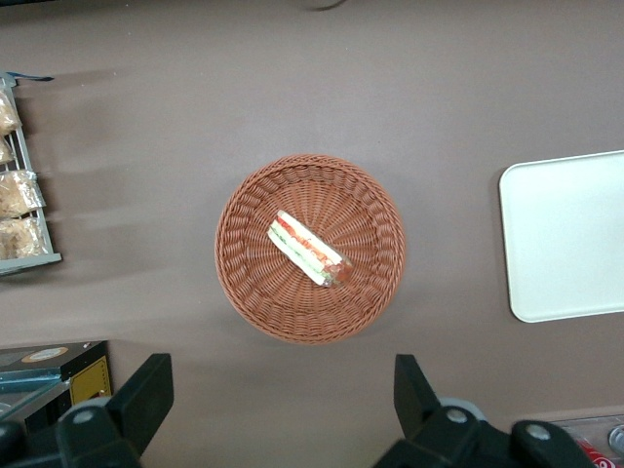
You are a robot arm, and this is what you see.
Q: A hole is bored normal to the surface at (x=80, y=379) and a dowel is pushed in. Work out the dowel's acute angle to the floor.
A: 1 degree
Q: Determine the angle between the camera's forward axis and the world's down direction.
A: 3 degrees
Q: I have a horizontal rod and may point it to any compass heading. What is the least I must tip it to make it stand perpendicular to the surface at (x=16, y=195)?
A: 81 degrees
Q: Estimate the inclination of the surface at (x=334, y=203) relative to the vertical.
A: 89 degrees
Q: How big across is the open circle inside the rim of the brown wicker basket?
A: 10.9 inches
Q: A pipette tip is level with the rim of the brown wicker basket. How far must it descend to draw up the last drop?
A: 1.7 inches
